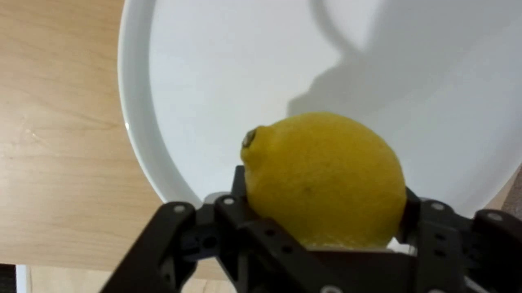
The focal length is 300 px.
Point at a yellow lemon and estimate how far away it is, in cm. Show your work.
Location: (322, 162)
Edges: (245, 180), (403, 180)
Size in pixels = 403 - 245 = 158 px
Real size: about 6.6 cm
Depth = focal length * real size / size in pixels = 300 * 6.6 / 158 = 12.5 cm
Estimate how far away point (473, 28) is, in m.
0.183
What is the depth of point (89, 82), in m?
0.169
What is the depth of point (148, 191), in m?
0.196
